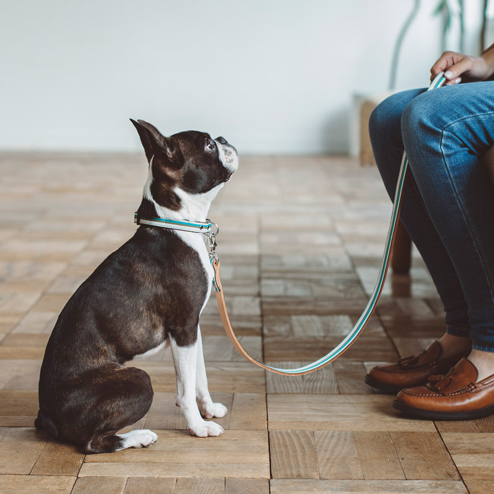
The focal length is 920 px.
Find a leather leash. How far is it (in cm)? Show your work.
Pixel: (369, 304)
Edge pixels: (249, 360), (443, 79)
Size in pixels = √((443 - 249)² + (360 - 79)²) = 341 px
Real size ≈ 52.6 cm
Depth = focal length · real size / size in pixels = 920 · 52.6 / 341 = 141.9 cm
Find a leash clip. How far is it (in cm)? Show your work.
Pixel: (213, 241)
Edge pixels: (212, 221), (213, 260)
Size in pixels = √((213 - 212)² + (260 - 221)²) = 39 px
Real size ≈ 5.7 cm
Depth = focal length · real size / size in pixels = 920 · 5.7 / 39 = 134.5 cm
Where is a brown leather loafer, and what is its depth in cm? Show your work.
Pixel: (412, 370)
Edge pixels: (369, 384), (469, 351)
Size in pixels = √((469 - 369)² + (384 - 351)²) = 105 px
Real size ≈ 16.8 cm
Depth = focal length · real size / size in pixels = 920 · 16.8 / 105 = 147.2 cm
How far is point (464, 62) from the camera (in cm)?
142.4
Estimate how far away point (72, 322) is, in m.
1.25
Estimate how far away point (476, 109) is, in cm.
131.8
